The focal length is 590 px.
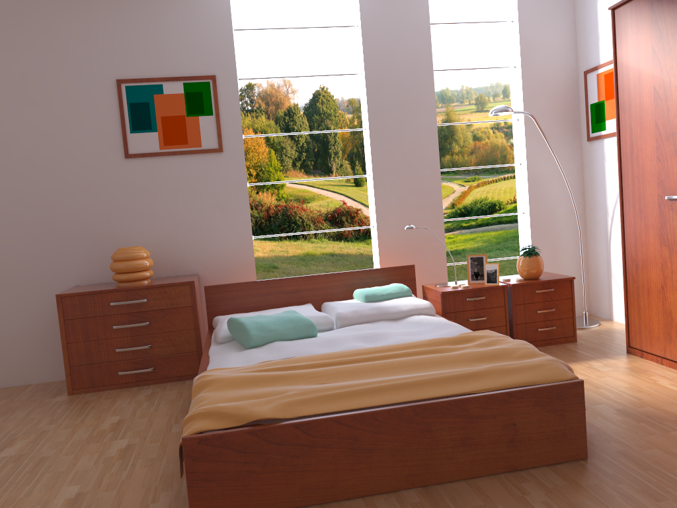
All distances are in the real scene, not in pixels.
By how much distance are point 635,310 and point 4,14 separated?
4.26m

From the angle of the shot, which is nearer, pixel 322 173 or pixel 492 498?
pixel 492 498

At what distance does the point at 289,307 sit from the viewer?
3.72m

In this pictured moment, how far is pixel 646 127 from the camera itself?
123 inches

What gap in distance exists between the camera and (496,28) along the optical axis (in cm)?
610

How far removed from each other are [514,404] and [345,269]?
4.31 metres

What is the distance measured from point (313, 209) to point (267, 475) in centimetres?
447

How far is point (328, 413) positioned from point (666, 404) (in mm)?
1612

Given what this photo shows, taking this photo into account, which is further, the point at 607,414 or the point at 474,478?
the point at 607,414

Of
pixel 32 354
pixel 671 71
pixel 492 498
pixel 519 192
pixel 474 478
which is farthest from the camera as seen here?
pixel 519 192

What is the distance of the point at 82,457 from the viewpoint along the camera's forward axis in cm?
257

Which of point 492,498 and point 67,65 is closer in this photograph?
point 492,498

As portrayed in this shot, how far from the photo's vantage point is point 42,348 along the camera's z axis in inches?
153

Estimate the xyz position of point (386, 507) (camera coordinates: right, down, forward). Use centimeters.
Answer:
(16, 83, 193)

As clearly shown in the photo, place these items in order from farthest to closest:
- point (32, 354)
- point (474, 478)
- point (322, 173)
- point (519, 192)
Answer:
point (322, 173), point (519, 192), point (32, 354), point (474, 478)

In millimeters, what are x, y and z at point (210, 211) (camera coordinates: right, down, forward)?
(-879, -288, 4028)

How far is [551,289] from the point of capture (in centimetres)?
374

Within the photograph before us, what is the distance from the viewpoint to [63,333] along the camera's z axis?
352cm

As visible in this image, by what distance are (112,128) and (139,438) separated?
2117 millimetres

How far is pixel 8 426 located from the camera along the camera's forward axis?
3076 millimetres

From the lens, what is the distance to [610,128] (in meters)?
4.12

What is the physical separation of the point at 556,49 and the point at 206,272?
306 centimetres

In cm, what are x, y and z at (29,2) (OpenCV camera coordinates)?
(-198, -161, 375)
